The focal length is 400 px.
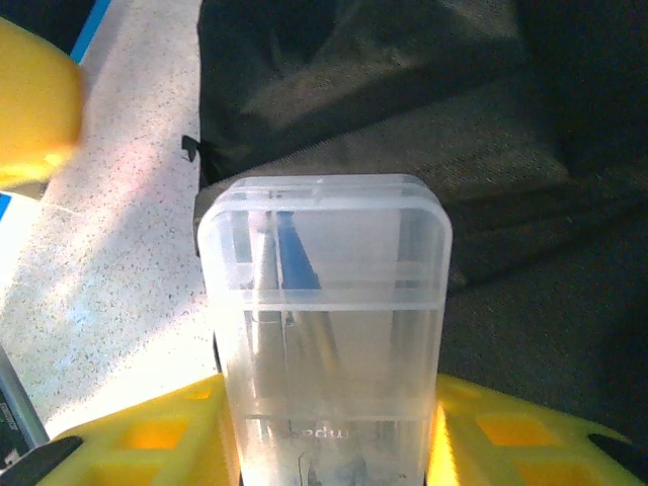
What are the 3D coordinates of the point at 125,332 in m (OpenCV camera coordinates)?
(-0.185, 0.079, 0.363)

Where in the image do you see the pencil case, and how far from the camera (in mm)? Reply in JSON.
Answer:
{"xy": [325, 314], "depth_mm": 69}

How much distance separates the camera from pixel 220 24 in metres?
0.236

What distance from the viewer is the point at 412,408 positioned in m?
0.075

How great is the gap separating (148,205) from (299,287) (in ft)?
1.206

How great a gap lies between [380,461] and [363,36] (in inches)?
6.91

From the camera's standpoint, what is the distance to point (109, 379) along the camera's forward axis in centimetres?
35.9

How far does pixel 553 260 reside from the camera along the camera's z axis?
153 mm

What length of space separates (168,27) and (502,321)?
475 millimetres

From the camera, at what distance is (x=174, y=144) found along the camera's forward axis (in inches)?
15.42

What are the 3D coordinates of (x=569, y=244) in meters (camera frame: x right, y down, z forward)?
(0.094, -0.001, 0.152)

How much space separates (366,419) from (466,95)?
0.120 meters

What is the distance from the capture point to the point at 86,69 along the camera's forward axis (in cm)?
53.1

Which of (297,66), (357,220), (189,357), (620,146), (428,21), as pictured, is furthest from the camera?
(189,357)

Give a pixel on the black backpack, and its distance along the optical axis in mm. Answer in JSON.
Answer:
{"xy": [486, 182], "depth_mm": 155}

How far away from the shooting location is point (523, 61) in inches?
5.75

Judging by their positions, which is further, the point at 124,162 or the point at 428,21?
the point at 124,162

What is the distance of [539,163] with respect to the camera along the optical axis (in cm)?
13.9

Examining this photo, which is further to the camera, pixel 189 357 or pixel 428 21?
pixel 189 357
